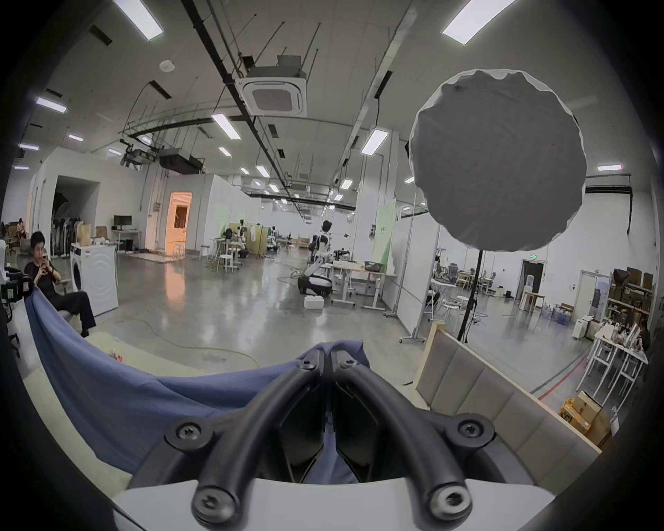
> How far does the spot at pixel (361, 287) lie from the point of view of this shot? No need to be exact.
5.0 m
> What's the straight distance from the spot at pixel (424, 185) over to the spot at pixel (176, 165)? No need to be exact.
7.3 m
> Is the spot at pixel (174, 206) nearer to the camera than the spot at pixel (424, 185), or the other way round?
The spot at pixel (424, 185)
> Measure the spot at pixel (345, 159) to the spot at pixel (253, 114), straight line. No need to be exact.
4.1 m
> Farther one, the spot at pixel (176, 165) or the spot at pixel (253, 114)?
The spot at pixel (176, 165)
